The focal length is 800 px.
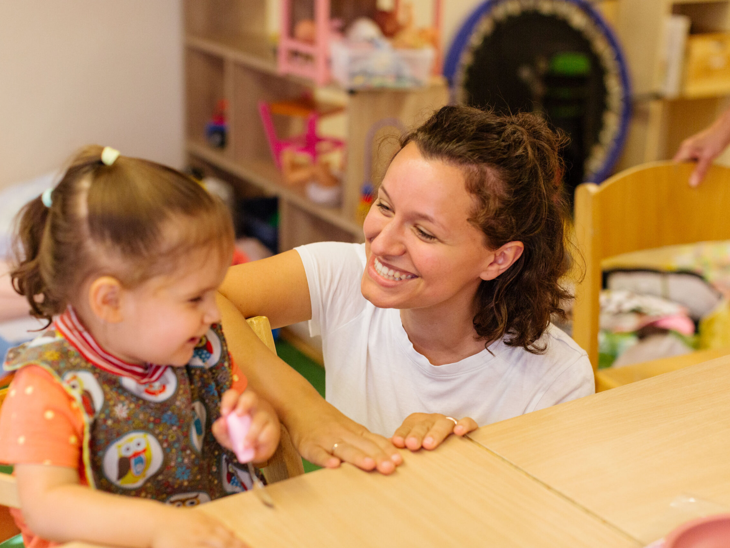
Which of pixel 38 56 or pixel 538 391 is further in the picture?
pixel 38 56

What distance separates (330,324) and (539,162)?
1.36 ft

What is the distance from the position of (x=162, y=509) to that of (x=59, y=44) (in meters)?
2.66

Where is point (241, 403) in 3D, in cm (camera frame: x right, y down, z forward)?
(-11, 12, 74)

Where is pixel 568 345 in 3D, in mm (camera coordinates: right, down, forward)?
(307, 108, 1211)

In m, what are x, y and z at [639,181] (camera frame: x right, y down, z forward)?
(0.53, -0.18, 1.56)

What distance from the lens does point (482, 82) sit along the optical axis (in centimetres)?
336

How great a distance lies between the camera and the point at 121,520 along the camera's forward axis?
68 cm

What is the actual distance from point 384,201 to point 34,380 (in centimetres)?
56

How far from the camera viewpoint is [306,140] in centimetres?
274

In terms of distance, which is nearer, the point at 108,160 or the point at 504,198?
the point at 108,160

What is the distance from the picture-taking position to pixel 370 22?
2374mm

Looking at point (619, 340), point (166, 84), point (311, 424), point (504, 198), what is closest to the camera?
point (311, 424)

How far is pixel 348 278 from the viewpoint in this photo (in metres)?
1.28

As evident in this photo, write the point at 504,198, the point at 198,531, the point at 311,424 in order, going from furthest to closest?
the point at 504,198 > the point at 311,424 > the point at 198,531

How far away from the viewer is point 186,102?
329cm

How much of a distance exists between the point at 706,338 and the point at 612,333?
1.11 feet

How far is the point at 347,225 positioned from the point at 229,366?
1.54m

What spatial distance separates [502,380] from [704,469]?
0.37 m

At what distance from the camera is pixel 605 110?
353cm

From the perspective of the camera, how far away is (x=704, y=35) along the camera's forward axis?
3461mm

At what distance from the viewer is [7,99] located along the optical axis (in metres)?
2.89

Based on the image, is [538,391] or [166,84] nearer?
[538,391]
